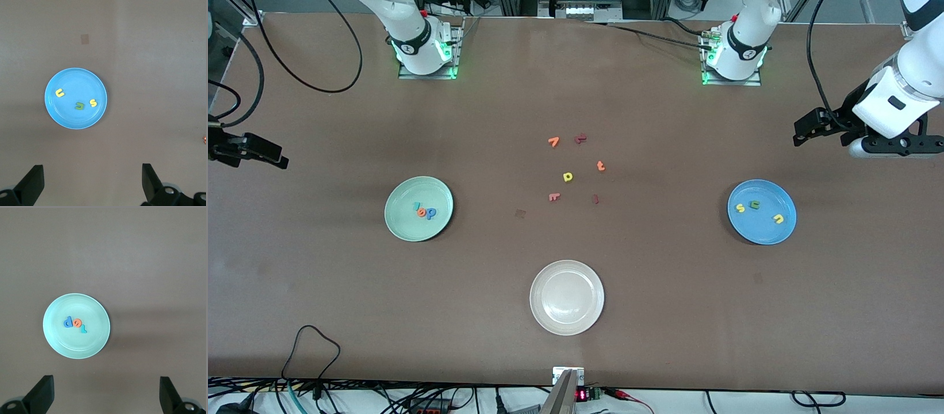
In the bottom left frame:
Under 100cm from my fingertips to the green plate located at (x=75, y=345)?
yes

